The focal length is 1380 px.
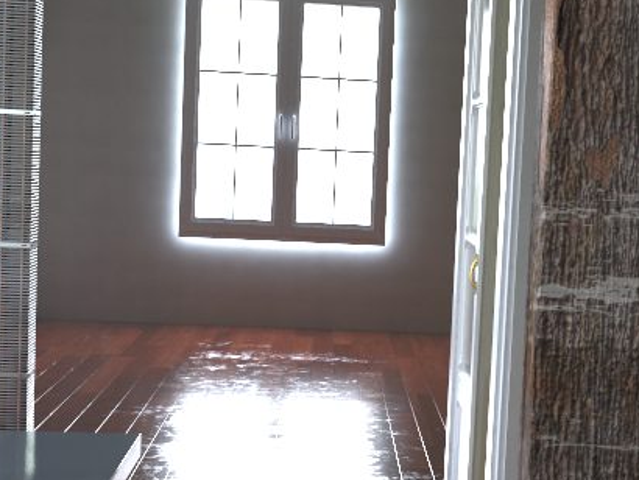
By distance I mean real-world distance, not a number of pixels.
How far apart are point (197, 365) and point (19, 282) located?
4695 millimetres

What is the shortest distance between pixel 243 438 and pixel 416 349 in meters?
3.38

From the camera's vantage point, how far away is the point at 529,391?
1142 millimetres

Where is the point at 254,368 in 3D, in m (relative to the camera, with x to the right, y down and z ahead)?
(-0.40, 0.82, 8.91)

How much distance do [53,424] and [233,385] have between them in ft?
4.87

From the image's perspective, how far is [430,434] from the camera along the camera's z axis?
701 cm

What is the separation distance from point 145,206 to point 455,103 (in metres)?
2.53

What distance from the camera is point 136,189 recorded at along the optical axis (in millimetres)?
10906

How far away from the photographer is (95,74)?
35.6 ft

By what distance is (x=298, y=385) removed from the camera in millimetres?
8328

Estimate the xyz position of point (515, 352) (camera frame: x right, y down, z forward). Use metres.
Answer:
(0.49, 0.28, 3.41)

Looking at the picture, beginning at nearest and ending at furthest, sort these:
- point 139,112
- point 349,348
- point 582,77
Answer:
1. point 582,77
2. point 349,348
3. point 139,112

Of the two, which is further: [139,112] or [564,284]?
[139,112]

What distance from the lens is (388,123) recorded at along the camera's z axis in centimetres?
1075

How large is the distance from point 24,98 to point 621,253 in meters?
3.38

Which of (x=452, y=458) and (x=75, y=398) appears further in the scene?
(x=75, y=398)

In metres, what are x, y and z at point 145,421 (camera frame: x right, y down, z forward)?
(-0.87, 0.92, 7.14)

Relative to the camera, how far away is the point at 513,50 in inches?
133

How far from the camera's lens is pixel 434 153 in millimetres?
10871

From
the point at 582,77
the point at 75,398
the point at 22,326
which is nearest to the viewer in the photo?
the point at 582,77

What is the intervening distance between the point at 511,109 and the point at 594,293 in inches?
91.4

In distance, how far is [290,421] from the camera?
724 cm

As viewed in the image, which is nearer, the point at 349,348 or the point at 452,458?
the point at 452,458
